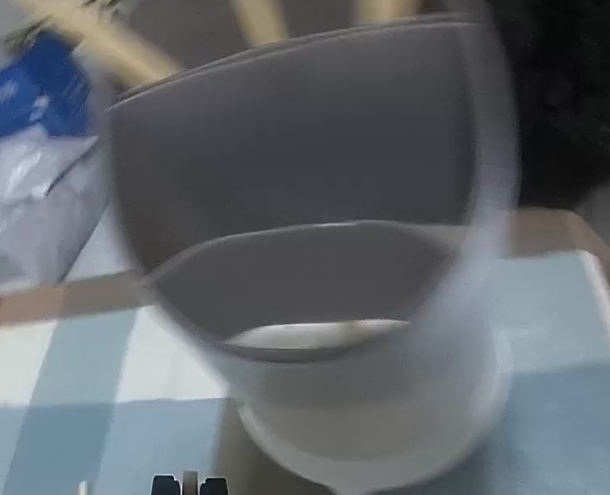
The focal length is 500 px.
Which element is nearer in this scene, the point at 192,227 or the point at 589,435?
the point at 192,227

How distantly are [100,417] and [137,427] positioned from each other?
24 millimetres

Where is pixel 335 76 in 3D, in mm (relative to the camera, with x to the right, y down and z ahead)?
(10, -46, 131)

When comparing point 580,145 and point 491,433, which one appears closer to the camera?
point 491,433

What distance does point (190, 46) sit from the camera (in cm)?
15.3

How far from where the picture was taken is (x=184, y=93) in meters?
0.14

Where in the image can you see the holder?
(309, 223)

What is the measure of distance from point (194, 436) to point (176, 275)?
11.1 centimetres

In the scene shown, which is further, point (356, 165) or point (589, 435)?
point (589, 435)

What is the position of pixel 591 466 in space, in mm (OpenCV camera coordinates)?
(122, 78, 166)

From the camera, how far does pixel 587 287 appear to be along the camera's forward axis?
223 millimetres

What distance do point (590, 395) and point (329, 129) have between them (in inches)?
6.13

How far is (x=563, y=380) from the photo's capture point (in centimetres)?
19.4

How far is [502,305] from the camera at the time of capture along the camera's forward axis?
225mm

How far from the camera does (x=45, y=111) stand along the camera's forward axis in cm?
100.8

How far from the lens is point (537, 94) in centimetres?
31.9

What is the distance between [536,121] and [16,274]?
3.150ft

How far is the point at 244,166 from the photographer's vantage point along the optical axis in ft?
0.49
